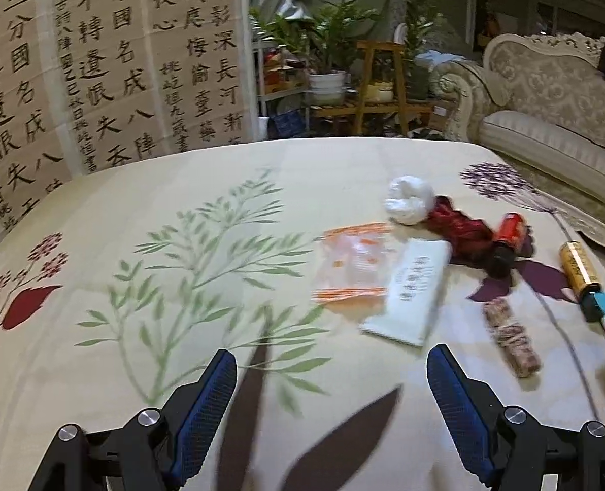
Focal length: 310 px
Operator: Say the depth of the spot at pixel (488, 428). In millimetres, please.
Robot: 60 millimetres or so.
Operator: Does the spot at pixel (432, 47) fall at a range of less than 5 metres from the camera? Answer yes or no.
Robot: yes
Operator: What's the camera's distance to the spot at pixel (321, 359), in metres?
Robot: It's about 0.160 metres away.
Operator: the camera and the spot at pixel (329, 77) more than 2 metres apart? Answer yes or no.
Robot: no
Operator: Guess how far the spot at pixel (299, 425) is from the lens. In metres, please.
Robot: It's roughly 0.131 metres from the lens.
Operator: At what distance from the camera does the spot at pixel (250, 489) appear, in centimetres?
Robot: Roughly 10.6 centimetres from the viewpoint.
